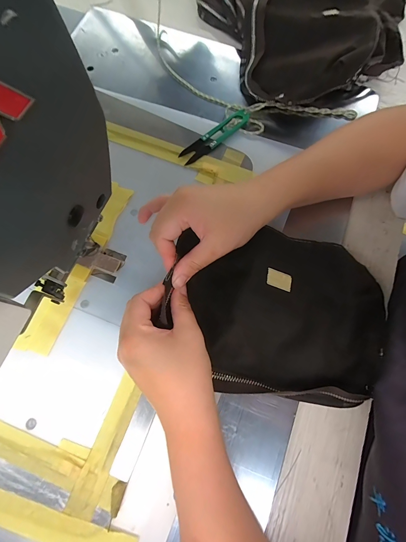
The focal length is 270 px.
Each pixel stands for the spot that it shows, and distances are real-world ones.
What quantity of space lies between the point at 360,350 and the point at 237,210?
19.1cm

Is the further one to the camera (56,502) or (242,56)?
(242,56)

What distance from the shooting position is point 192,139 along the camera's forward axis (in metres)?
0.34

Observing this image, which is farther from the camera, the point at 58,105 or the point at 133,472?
the point at 133,472

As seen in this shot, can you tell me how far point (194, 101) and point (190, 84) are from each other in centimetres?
2.8

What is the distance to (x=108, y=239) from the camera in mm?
303

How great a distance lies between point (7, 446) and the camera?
24.0 centimetres

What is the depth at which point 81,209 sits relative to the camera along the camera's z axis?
0.16 m

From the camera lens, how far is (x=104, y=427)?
0.25m

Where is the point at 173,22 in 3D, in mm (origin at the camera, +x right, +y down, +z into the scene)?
(-51, -425, 458)

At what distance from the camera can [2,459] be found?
237 mm

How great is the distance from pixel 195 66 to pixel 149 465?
485mm

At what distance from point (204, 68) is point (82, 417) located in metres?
0.46

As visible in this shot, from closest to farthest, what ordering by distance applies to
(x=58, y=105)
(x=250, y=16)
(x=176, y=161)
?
(x=58, y=105)
(x=176, y=161)
(x=250, y=16)

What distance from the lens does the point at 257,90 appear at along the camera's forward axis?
34.5 cm

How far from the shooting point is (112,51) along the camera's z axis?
1.283 feet

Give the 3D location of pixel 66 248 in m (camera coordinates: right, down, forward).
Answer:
(-0.084, -0.014, 0.165)

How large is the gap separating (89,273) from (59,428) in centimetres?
14.9

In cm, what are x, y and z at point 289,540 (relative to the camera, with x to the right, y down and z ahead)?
(7.5, 23.1, 23.0)

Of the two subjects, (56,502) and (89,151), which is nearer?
(89,151)

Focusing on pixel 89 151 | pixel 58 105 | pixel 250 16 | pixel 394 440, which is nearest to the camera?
pixel 58 105

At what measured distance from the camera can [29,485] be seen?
0.23 metres

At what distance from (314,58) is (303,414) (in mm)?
407
